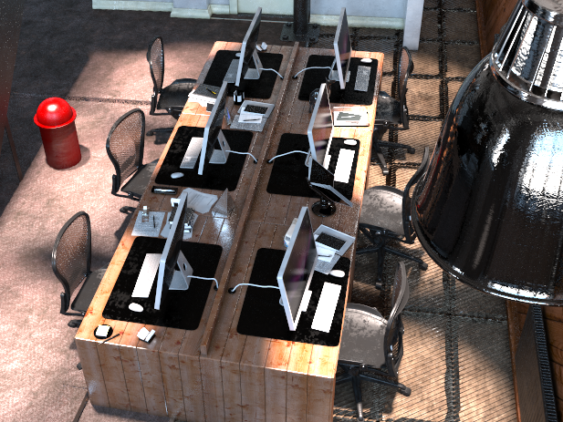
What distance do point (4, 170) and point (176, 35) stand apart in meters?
3.14

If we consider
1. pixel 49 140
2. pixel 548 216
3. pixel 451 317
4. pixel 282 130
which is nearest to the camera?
pixel 548 216

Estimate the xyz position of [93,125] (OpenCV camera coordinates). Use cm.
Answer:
(-202, -92, 855)

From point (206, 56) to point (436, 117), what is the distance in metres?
2.84

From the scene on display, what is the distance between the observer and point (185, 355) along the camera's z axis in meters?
5.26

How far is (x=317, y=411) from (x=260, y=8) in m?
4.07

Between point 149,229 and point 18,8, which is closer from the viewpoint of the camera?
point 149,229

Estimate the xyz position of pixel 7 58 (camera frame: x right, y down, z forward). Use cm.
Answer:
(-251, -140, 726)

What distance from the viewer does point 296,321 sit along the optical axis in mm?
5314

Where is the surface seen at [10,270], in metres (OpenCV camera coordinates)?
(-2.35, 0.52, 6.87)

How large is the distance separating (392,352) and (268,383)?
2.97 ft

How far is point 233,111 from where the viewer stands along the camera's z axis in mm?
7415

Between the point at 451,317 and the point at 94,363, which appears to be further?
the point at 451,317

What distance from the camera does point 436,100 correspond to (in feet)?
29.1

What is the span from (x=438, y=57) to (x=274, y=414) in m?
5.49

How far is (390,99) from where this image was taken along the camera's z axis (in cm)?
802

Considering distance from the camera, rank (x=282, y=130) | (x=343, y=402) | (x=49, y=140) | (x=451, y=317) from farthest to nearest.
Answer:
(x=49, y=140) > (x=282, y=130) > (x=451, y=317) > (x=343, y=402)

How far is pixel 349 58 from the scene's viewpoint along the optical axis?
309 inches

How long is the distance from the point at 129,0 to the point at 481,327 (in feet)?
21.6

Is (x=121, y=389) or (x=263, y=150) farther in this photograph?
(x=263, y=150)

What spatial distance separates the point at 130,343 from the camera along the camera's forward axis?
5323mm

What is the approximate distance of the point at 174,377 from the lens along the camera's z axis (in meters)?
5.43

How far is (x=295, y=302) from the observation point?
5.29 meters
